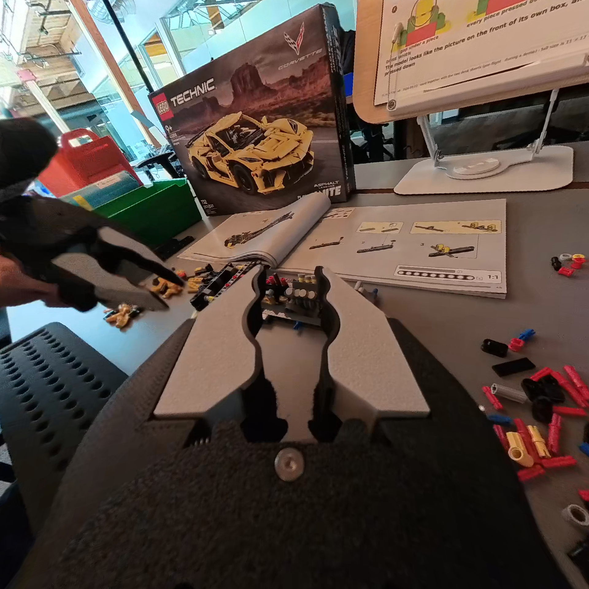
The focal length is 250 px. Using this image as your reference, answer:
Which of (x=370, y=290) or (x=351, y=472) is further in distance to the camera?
(x=370, y=290)

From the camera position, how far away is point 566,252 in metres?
0.241

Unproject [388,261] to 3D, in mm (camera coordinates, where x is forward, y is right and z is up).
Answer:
(304, 116, 40)

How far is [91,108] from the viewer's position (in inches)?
194.54

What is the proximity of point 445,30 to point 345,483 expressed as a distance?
0.470 m

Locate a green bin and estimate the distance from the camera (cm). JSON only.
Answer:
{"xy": [150, 206], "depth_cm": 55.0}

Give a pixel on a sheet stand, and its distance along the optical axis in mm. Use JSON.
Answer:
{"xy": [478, 171], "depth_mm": 395}

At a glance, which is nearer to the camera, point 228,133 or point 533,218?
point 533,218

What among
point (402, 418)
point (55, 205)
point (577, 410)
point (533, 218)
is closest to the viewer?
point (402, 418)

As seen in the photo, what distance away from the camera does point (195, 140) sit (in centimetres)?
52.2

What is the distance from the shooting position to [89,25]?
3634 mm

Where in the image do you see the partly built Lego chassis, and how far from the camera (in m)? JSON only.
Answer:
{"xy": [293, 298], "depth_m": 0.268}

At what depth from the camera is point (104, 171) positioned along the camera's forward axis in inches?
47.90

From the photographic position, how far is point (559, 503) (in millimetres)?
125

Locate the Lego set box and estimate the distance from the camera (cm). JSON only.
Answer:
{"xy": [255, 127], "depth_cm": 45.3}

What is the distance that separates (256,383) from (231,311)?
35mm

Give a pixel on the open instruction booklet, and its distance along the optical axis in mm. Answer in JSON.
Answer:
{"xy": [383, 241], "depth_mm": 339}

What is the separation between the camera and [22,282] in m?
0.231

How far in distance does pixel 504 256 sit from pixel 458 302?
0.270ft

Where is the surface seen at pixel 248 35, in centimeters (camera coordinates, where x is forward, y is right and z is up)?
(375.9, -70.2, 394.1)

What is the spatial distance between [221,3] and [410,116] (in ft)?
18.220

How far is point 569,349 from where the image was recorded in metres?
0.176

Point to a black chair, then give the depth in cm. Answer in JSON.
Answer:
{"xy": [47, 382], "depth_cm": 27.6}
